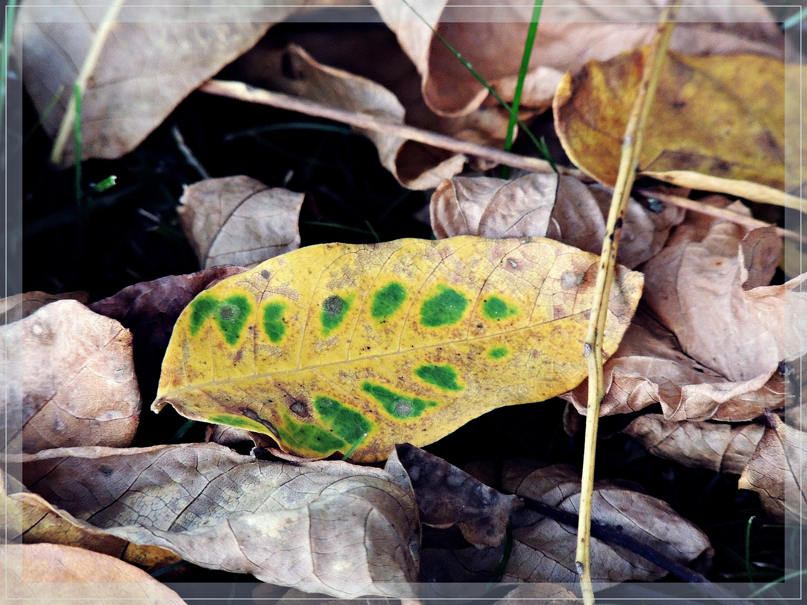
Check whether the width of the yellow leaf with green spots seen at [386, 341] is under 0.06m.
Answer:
Yes.
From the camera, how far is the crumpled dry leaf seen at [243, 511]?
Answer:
About 9.7cm from the camera.
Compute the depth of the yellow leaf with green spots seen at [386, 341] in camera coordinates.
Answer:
Its depth is about 10.3cm.
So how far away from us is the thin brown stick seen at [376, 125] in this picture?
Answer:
Maybe 12.3cm.
